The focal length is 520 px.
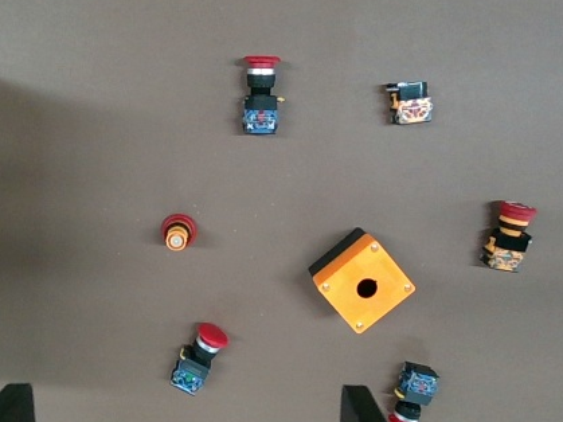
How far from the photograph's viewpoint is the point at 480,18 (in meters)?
0.569

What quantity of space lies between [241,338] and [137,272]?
144mm

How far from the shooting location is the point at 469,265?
2.052 feet

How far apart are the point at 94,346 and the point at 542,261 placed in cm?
53.4

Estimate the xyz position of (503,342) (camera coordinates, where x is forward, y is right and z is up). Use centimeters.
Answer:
(65.2, 26.7, -15.9)

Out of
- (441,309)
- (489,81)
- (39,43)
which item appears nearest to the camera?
(39,43)

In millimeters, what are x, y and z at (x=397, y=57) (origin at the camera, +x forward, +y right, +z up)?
(567, 120, 162)

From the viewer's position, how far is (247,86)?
1.814ft

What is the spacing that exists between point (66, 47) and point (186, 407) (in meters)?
0.434

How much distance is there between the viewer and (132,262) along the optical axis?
0.576 metres

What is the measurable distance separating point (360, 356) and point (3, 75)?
51.1 centimetres

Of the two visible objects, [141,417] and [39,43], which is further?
[141,417]

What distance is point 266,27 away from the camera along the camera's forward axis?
0.544 m

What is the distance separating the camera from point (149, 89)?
0.541m

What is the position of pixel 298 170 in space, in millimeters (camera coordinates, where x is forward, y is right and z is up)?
(578, 18, 45)

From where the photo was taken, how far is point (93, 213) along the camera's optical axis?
0.559 metres

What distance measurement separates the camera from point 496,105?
59.1 centimetres

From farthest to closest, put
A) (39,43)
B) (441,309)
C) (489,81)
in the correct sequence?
(441,309)
(489,81)
(39,43)

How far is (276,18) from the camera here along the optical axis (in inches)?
21.38

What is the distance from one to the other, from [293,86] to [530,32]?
0.256 meters

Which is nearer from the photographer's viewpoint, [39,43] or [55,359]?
[39,43]
